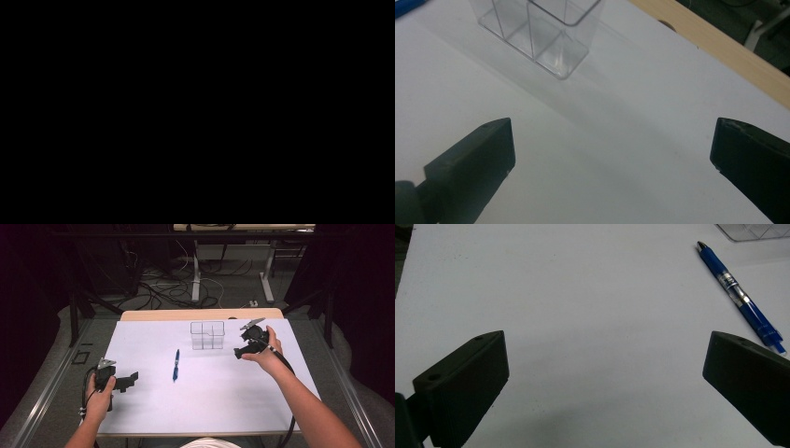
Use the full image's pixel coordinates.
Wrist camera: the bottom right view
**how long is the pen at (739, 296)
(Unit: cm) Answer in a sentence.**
My estimate is 14.2 cm.

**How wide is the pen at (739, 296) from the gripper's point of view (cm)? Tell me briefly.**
Something like 1.3 cm.

